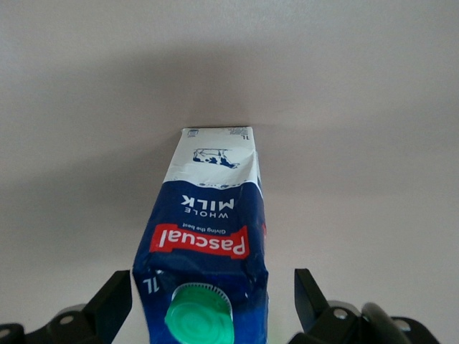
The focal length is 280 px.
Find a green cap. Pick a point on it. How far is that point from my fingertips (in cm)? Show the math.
Where the fingertips would meet: pixel (212, 274), depth ≈ 16.4 cm
Green cap: pixel (199, 313), depth ≈ 12.8 cm
Ahead = object depth − fingertip depth = 12.8 − 16.4 = -3.6 cm
Right of the fingertips ≈ -0.4 cm
Down from the fingertips ≈ 0.6 cm
Straight-line distance = √(ahead² + right² + down²) = √((-3.6)² + (-0.4)² + 0.6²) = 3.7 cm
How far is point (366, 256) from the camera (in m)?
0.385
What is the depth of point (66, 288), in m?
0.412
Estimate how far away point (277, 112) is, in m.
0.289
